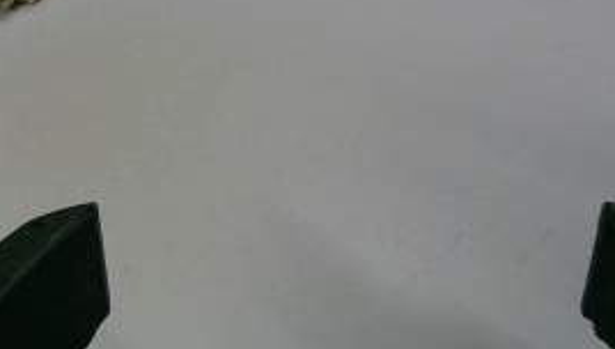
1. how much further back is the spot at pixel [253, 60] compared to the spot at pixel [232, 148]
Measure in cm.
3.1 cm
2. how much further back is the spot at pixel [175, 83] compared to the spot at pixel [535, 99]
Measure in cm.
4.7 cm
3. From the camera, how far is the spot at pixel [503, 65], in cm?
19.1 cm
